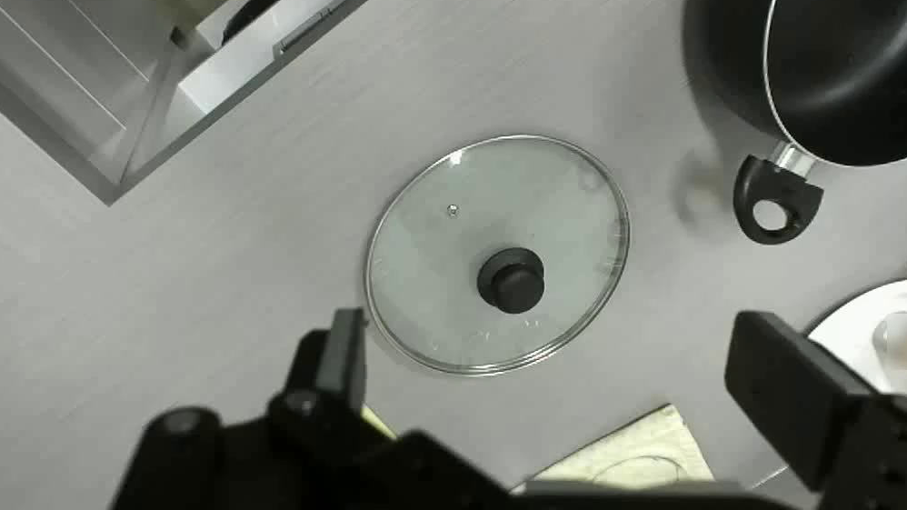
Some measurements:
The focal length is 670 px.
Input: How wide does the lid @ [501, 235] measure? Give it in cm. Format: JSON
Output: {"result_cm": 24.9}
Input: Camera distance of the pot @ [848, 15]? Give it in cm. Format: JSON
Output: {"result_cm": 55.2}
